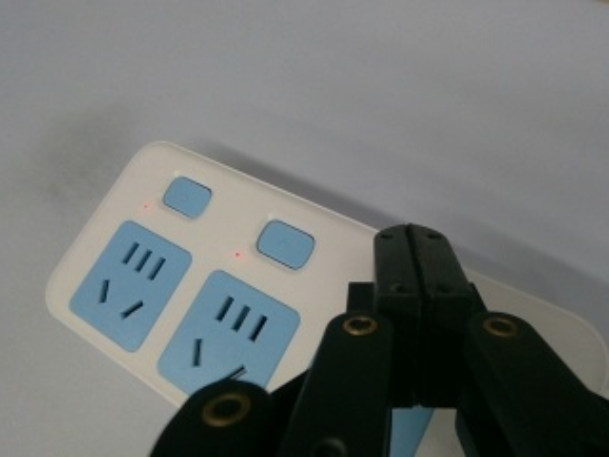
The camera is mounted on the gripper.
> Which side of the image should the power strip move toward to become horizontally centred?
Right
> Does the blue switch button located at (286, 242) come in narrower than 0.9 in?
Yes
